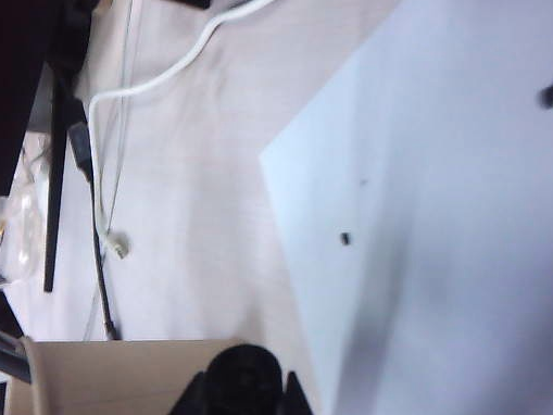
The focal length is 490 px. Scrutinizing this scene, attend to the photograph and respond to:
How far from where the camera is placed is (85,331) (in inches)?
18.71

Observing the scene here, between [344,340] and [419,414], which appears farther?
[344,340]

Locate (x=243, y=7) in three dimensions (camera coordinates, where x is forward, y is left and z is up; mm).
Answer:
(236, 16, 97)

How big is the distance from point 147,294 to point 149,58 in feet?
0.568

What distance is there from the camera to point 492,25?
0.447 ft

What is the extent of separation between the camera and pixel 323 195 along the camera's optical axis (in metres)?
0.196

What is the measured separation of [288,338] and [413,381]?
0.221 feet

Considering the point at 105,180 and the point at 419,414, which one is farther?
the point at 105,180

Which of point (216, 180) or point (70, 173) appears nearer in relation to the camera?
point (216, 180)

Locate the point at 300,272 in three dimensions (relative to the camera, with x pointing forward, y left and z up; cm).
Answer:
(20.6, -1.0, -2.7)

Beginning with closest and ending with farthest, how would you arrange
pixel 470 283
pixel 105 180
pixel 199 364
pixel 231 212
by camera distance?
1. pixel 470 283
2. pixel 199 364
3. pixel 231 212
4. pixel 105 180

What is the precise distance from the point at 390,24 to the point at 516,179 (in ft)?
0.239

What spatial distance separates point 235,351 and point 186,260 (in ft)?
0.692

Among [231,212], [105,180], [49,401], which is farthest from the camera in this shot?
[105,180]

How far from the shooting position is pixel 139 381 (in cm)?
19.1

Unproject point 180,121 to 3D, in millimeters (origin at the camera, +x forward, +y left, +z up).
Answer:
(316, 61, 55)

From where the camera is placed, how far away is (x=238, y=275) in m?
0.249

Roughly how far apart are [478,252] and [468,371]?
0.110 feet

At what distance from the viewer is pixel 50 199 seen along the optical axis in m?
0.585

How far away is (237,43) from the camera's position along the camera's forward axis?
0.259m

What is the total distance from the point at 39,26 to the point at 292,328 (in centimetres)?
35.1

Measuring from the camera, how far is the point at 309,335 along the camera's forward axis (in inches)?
7.86

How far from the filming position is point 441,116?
0.491ft
